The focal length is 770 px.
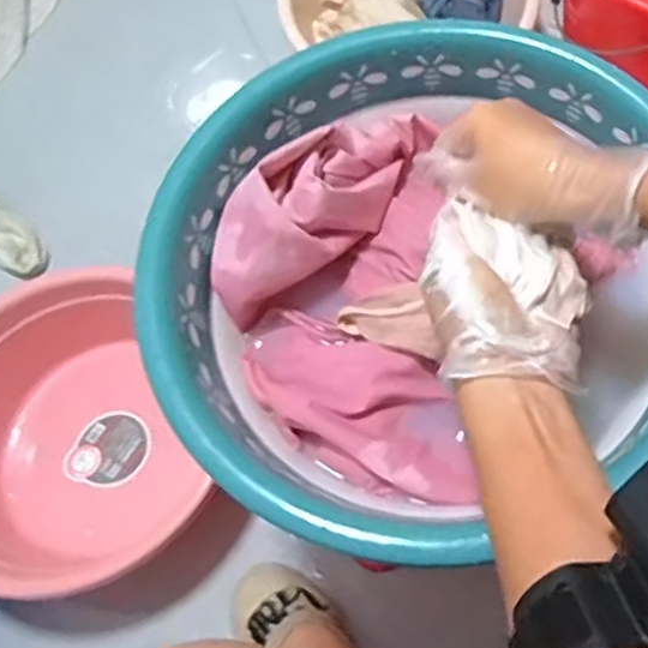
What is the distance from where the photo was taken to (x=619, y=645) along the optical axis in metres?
0.251

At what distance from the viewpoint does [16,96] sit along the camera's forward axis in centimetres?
110.3

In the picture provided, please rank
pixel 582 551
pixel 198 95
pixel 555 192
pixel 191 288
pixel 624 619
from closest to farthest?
pixel 624 619
pixel 582 551
pixel 555 192
pixel 191 288
pixel 198 95

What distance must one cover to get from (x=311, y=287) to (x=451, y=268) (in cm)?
20.6

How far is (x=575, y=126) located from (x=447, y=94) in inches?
4.06

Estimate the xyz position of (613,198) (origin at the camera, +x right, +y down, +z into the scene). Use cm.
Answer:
(14.5, -6.3, 36.4)

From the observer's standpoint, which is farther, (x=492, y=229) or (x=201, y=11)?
(x=201, y=11)

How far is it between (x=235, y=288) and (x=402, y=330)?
0.117 meters

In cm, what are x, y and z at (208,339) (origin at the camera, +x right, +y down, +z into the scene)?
(-7.3, 0.8, 53.1)

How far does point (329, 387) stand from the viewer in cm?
52.4

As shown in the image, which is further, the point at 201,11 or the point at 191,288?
the point at 201,11

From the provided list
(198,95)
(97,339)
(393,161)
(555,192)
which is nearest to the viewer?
(555,192)

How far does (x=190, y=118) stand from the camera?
41.75 inches

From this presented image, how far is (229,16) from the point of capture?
115.5 cm

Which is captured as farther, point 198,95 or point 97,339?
point 198,95

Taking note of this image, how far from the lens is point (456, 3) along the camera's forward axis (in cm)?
97.6

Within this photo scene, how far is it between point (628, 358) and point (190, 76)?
81.6 centimetres

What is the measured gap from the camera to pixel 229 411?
1.641 ft

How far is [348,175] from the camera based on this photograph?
22.87 inches

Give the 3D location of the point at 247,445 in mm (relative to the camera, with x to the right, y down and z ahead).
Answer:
(-42, 71, 476)

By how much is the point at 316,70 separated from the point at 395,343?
0.206m

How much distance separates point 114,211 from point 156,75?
0.244 m

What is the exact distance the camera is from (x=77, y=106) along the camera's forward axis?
1079 millimetres
